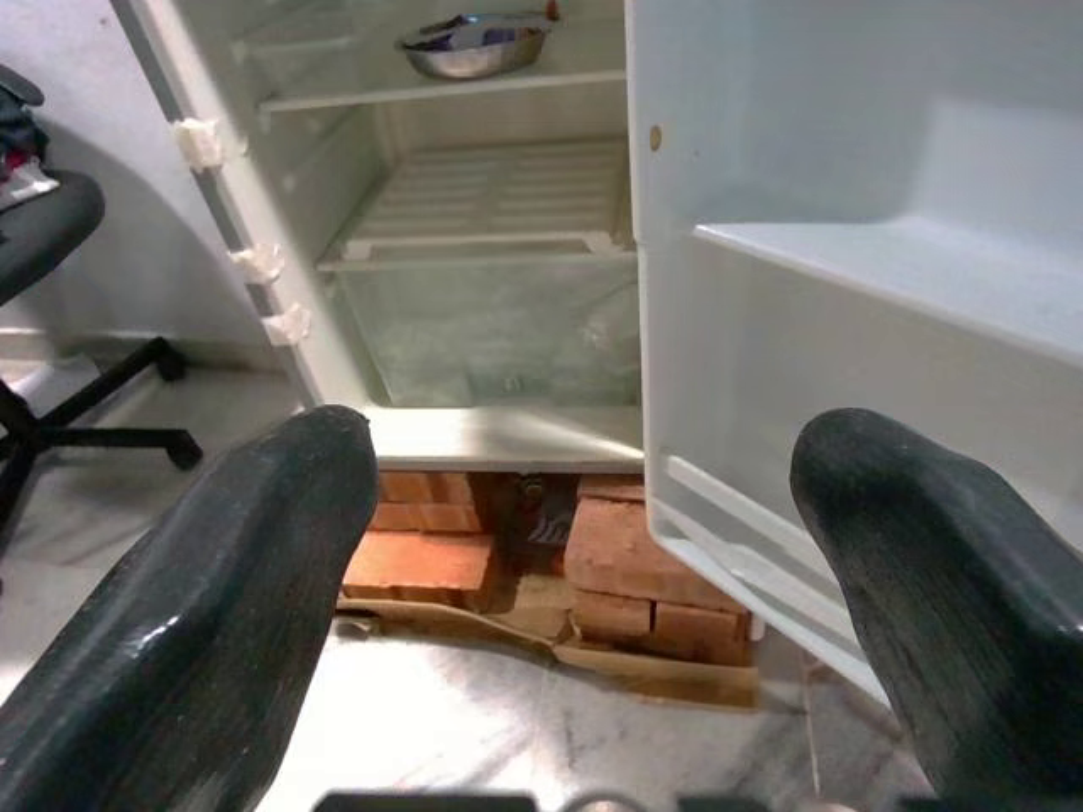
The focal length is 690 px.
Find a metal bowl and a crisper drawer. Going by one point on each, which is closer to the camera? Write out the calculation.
Metal bowl: at (467, 46), depth ≈ 62.6 cm
Crisper drawer: at (532, 330), depth ≈ 81.8 cm
Depths: 62.6 < 81.8
Closer to the camera: metal bowl
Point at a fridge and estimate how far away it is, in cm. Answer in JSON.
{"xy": [686, 235], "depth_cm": 44.9}
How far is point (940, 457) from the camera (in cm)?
7.6
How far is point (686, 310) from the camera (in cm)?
48.5
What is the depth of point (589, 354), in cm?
83.2
